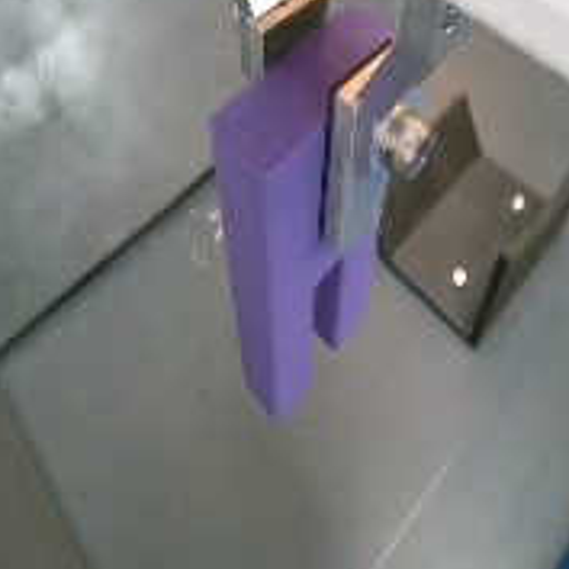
<question>Which is further off, the point at (403, 480) or the point at (53, 355)?</question>
<answer>The point at (53, 355)</answer>
<question>In this picture, how far from the camera is the point at (136, 506), in millimetres?</question>
<answer>303 mm</answer>
<question>Now find how far the point at (53, 355) is from the point at (91, 126). [millimetres]</question>
<answer>128 mm</answer>
<question>need distance the point at (403, 480) to the point at (554, 532)
[millimetres]</question>
<answer>87 mm</answer>
